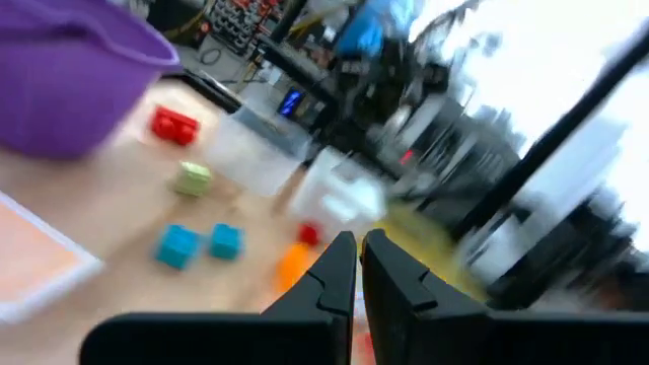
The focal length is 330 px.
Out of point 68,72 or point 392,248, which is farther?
point 68,72

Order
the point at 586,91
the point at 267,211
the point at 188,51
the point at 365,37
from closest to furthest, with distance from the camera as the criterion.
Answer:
the point at 267,211 < the point at 586,91 < the point at 365,37 < the point at 188,51

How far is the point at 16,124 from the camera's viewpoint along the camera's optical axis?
0.27m

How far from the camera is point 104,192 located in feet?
1.03

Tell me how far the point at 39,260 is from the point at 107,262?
0.05 meters

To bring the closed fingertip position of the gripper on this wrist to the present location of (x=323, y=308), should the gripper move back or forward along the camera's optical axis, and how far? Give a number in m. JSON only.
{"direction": "back", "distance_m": 0.051}

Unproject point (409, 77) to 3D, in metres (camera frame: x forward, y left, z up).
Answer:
(0.541, -0.135, 0.179)

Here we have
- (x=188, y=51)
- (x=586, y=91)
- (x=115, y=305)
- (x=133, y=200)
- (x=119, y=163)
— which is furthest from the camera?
(x=188, y=51)

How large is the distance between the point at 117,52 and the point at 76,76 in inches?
1.60

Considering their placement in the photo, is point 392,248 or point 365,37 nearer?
point 392,248

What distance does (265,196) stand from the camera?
0.51 m

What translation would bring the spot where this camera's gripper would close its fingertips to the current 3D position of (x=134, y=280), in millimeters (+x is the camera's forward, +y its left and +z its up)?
(148, 163, -56)

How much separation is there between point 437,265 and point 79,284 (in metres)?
0.58

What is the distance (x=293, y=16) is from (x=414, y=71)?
857 millimetres

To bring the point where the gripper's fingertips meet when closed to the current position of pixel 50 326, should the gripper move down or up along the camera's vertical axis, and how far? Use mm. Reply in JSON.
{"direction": "down", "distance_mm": 67}

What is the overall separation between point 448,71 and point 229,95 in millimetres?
495

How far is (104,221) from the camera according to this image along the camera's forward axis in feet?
0.94

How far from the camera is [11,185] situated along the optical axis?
0.26 meters

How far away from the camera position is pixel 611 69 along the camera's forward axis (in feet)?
2.06

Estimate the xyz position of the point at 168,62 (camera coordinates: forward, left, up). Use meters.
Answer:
(0.302, 0.147, 0.114)

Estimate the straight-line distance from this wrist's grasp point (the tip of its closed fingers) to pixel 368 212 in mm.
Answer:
393

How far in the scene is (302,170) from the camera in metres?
0.71

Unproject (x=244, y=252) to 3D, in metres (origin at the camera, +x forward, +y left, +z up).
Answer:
(0.368, 0.092, -0.075)

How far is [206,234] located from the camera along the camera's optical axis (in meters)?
0.35

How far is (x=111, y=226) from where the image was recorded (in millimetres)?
286

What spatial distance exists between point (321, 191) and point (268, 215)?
0.291 feet

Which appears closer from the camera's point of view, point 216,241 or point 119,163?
point 216,241
